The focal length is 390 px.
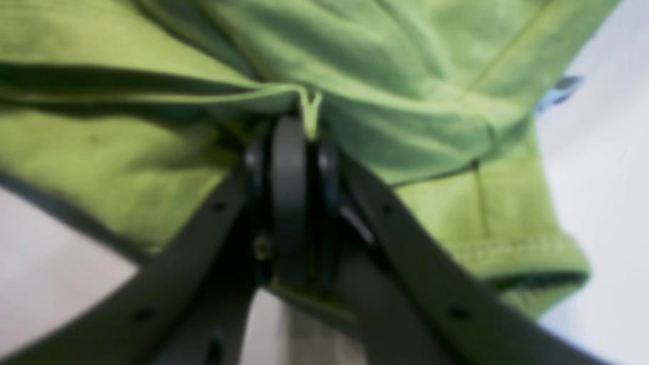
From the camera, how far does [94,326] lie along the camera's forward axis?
5.4cm

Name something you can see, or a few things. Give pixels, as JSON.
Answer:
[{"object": "shirt", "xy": [345, 9]}, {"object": "sleeve hem", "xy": [526, 258]}]

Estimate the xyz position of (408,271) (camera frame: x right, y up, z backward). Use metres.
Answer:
(0.014, -0.015, -0.067)

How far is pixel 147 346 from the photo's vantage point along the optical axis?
0.050 meters

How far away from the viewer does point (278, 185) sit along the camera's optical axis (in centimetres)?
9.4

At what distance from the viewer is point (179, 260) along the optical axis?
6.9 centimetres

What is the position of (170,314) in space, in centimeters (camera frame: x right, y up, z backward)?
(-2.3, -1.9, -5.6)

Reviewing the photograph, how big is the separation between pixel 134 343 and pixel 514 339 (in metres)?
0.051

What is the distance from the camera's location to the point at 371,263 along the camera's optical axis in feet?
0.258

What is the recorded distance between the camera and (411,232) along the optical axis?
0.255ft

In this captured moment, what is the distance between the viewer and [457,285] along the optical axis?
65mm

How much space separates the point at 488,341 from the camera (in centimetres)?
5.4

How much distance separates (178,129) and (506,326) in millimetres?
112
